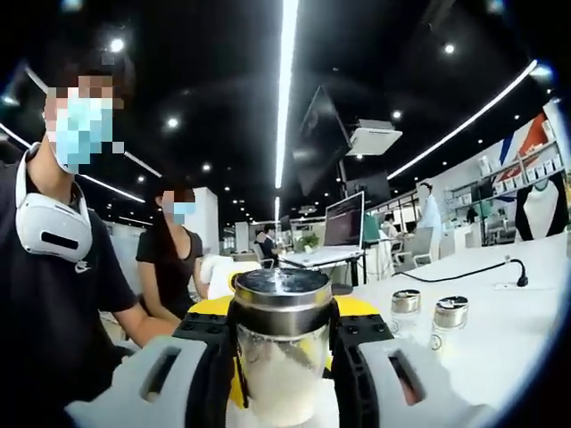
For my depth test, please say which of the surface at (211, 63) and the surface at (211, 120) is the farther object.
The surface at (211, 120).

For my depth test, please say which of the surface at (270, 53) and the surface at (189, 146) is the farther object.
The surface at (189, 146).

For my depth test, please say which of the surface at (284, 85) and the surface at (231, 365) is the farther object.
The surface at (284, 85).

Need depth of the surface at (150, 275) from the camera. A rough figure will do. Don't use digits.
Fifty-six centimetres.

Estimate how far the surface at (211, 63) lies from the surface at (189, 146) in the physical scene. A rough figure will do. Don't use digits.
Two hundred one centimetres.

